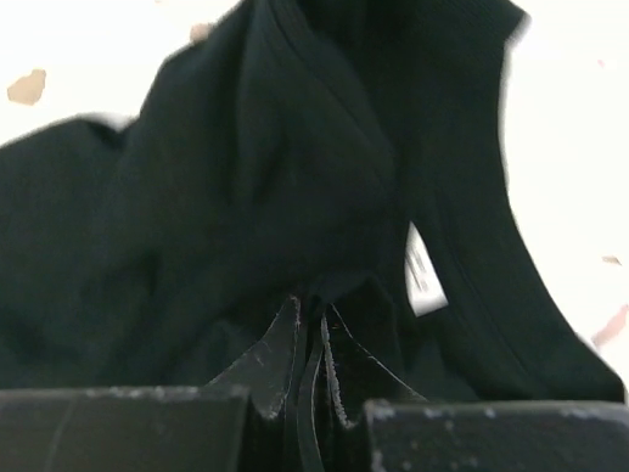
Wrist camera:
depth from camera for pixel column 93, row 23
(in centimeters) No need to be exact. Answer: Its depth is about 15 cm.
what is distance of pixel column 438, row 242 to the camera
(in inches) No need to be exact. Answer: It's about 6 in away.
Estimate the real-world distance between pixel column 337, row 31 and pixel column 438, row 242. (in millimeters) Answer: Straight line: 75 mm.
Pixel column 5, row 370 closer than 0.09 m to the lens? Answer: no
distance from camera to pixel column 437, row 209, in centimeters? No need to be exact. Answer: It's about 16 cm away.
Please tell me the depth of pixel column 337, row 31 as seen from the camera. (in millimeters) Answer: I'd say 137 mm.
